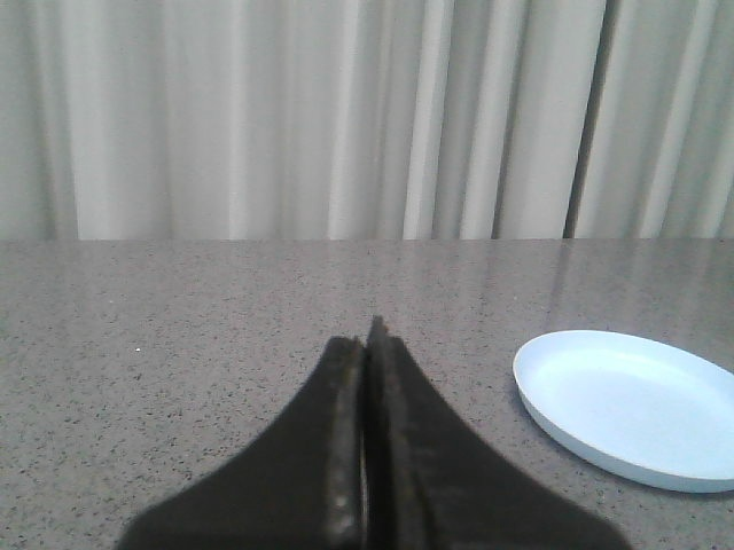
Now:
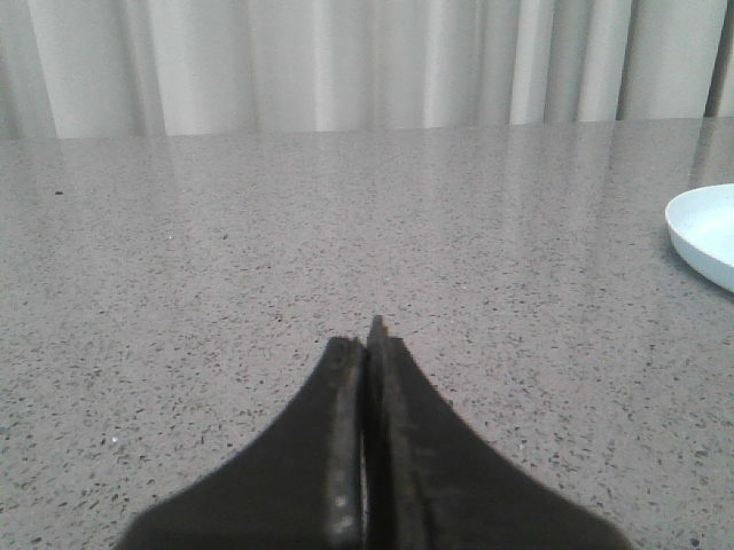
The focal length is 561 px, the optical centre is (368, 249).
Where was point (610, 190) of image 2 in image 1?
[478, 323]
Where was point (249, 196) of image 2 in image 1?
[162, 320]
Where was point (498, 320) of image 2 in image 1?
hidden
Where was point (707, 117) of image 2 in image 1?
[565, 239]
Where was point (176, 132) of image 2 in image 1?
[88, 236]
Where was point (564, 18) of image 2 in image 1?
[449, 154]
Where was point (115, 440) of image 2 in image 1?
out of view
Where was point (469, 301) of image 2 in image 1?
hidden
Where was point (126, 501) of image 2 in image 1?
out of view
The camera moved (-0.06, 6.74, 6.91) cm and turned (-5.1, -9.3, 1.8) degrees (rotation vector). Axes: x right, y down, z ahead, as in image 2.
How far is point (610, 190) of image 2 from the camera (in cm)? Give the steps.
In image 1: (478, 323)
Lens distortion: small
Corrected for the turn = (478, 323) rotated by (5.1, 9.3, -1.8) degrees = (577, 270)
Parallax in y = 270 − 190 = 80 px
Pixels from centre = 270 − 249 = 21 px
Depth = (focal length × move down − pixels from centre × move ahead) ÷ parallax = (561 × 6.74 − 21 × 6.91) ÷ 80 = (3781.14 − 145.11) ÷ 80 = 3636.03 ÷ 80 = 45.5 cm
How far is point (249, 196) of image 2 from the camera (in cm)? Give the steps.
In image 1: (162, 320)
Lens distortion: small
Corrected for the turn = (162, 320) rotated by (5.1, 9.3, -1.8) degrees = (263, 272)
Parallax in y = 272 − 196 = 76 px
Pixels from centre = 272 − 249 = 23 px
Depth = (focal length × move down − pixels from centre × move ahead) ÷ parallax = (561 × 6.74 − 23 × 6.91) ÷ 76 = (3781.14 − 158.93) ÷ 76 = 3622.21 ÷ 76 = 47.7 cm
